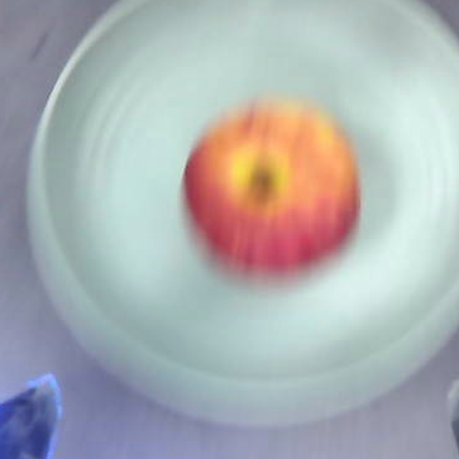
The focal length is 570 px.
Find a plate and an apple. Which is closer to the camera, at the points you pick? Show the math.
Plate: pixel (224, 347), depth ≈ 26.8 cm
Apple: pixel (271, 170), depth ≈ 19.7 cm
Depths: 19.7 < 26.8
Closer: apple
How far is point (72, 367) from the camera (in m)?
0.276
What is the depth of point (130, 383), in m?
0.273
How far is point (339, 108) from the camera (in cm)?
26.3
